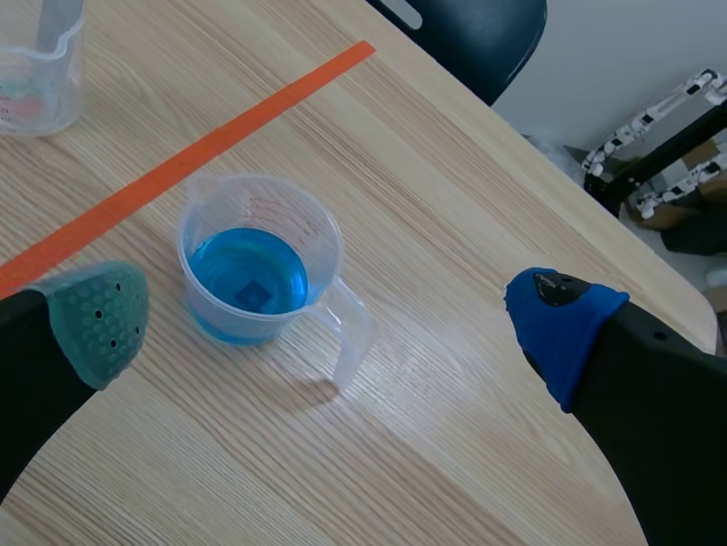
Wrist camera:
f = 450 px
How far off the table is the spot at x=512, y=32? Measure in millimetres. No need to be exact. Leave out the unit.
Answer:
27
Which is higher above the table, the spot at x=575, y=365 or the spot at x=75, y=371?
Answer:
spot at x=575, y=365
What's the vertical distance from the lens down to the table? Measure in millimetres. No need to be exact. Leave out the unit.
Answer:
310
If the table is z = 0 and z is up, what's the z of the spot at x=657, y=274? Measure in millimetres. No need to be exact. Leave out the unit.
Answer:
0
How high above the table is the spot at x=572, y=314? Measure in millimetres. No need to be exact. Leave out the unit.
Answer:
244
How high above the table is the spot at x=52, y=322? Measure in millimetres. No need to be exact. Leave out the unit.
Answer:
216
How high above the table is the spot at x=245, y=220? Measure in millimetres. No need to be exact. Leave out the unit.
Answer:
46
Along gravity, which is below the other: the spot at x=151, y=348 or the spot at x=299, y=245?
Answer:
spot at x=151, y=348
